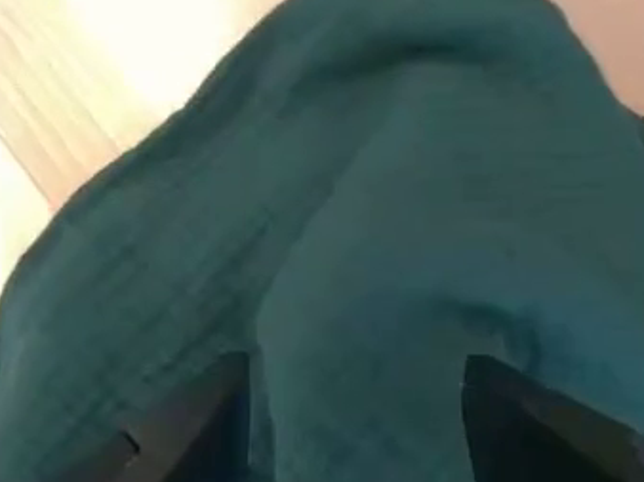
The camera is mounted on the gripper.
Query: Distance from the jaw tips to the green cloth at pixel (364, 315) along the approach axis? I need it in cm. Answer in JSON.
Result: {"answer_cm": 3.9}
